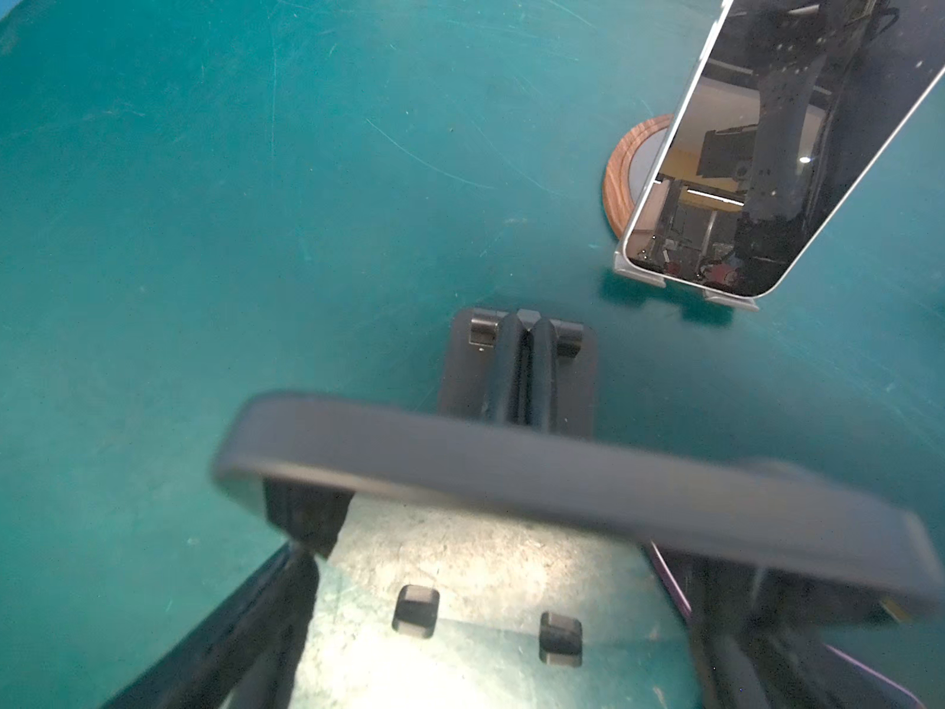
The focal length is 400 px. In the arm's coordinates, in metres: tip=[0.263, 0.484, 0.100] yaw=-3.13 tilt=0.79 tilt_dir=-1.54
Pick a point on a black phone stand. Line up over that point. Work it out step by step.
Black phone stand: at (521, 368)
Where the gripper would land: (488, 531)
Gap right in the picture ≈ 0.012 m
Gap up in the picture ≈ 0.055 m
Picture right, in the arm's axes = (cos(yaw), sin(yaw)) = (cos(-3.13), sin(-3.13)) = (-1.000, -0.012)
Picture up, in the arm's axes = (-sin(yaw), cos(yaw)) = (0.012, -1.000)
Move = gap right × picture right + gap up × picture up = 0.012 × (-1.000, -0.012) + 0.055 × (0.012, -1.000) = (-0.011, -0.055) m
Target = tip + move = (0.263, 0.484) + (-0.011, -0.055) = (0.252, 0.429) m
Length of the move = √((-0.011)² + (-0.055)²) = 0.056 m
Lined up to begin with (within 0.02 m)? 0.056 ≥ 0.02, so no
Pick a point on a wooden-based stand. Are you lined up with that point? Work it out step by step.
Wooden-based stand: at (623, 178)
Where the gripper would land: (488, 531)
Gap right in the picture ≈ 0.065 m
Gap up in the picture ≈ 0.151 m
Picture right, in the arm's axes = (cos(yaw), sin(yaw)) = (cos(-3.13), sin(-3.13)) = (-1.000, -0.012)
Picture up, in the arm's axes = (-sin(yaw), cos(yaw)) = (0.012, -1.000)
Move = gap right × picture right + gap up × picture up = 0.065 × (-1.000, -0.012) + 0.151 × (0.012, -1.000) = (-0.063, -0.152) m
Target = tip + move = (0.263, 0.484) + (-0.063, -0.152) = (0.200, 0.332) m
Length of the move = √((-0.063)² + (-0.152)²) = 0.165 m
Lined up (within 0.02 m)? 0.165 ≥ 0.02, so no
